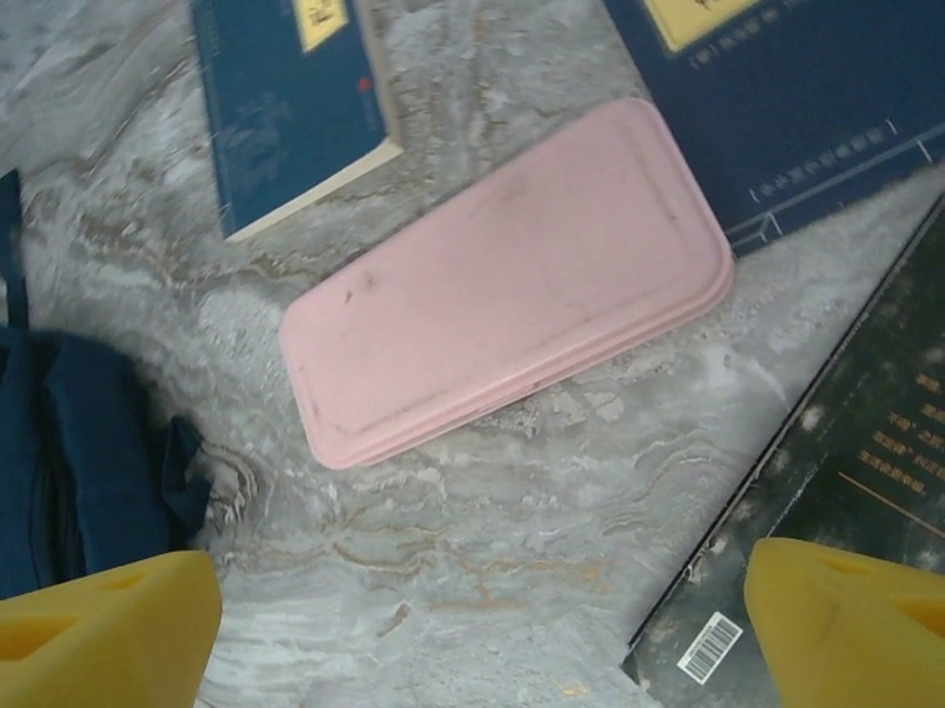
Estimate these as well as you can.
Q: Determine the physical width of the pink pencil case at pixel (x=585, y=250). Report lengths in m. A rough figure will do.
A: 0.09 m
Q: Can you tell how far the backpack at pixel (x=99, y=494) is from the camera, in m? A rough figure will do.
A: 0.30 m
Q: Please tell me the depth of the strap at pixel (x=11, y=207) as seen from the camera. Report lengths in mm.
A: 475 mm
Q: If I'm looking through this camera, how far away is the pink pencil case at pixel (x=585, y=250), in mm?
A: 219 mm
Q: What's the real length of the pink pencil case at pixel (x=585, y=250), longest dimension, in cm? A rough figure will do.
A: 20 cm
